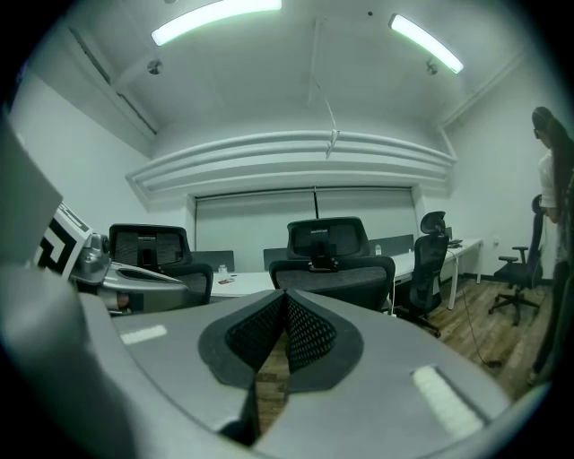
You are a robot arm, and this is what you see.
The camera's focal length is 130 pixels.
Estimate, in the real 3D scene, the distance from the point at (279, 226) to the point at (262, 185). Approx. 0.58 meters
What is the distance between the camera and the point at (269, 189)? Approx. 1.82 meters
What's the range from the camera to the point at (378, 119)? Approx. 1.57 meters
